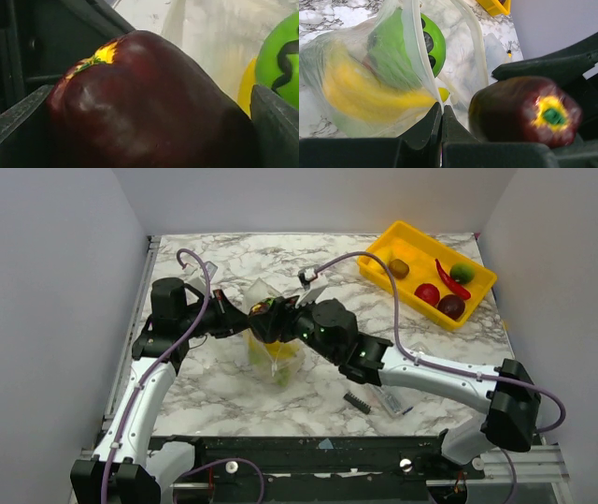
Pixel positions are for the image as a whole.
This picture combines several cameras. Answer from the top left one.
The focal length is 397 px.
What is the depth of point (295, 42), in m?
0.17
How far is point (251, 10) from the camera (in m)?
0.22
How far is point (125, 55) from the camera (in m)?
0.12
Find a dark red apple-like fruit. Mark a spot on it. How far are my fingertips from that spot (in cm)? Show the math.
Where the fingertips would meet: pixel (157, 96), depth ≈ 14.9 cm
Dark red apple-like fruit: pixel (151, 163), depth ≈ 10.6 cm
Ahead = object depth - fingertip depth = 10.6 - 14.9 = -4.3 cm
Right of the fingertips ≈ 0.0 cm
Down from the fingertips ≈ 1.2 cm
Total distance = √(ahead² + right² + down²) = √((-4.3)² + 0.0² + 1.2²) = 4.5 cm
